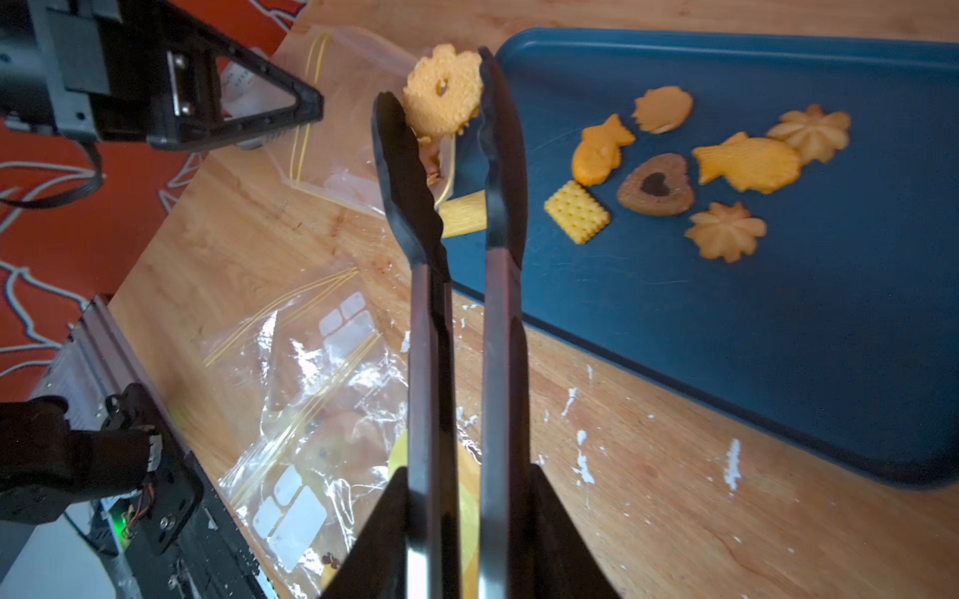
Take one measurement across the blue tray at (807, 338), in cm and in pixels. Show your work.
Actual size ≈ 28.6 cm
Edges: (728, 35), (728, 414)
Size in the image = 414 - 35 = 379 px
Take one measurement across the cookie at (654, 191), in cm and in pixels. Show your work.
Actual size ≈ 4.5 cm
Edges: (647, 161), (660, 216)
Size in the image = √((660 - 647)² + (216 - 161)²) = 57 px
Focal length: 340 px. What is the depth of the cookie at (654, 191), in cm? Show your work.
Depth = focal length × actual size / size in the image = 340 × 4.5 / 57 = 26.8 cm
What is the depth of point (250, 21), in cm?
53.0
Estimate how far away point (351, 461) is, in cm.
28.1
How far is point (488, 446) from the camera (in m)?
0.077
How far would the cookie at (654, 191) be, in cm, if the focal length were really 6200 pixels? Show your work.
Depth = focal length × actual size / size in the image = 6200 × 4.5 / 57 = 489.5 cm
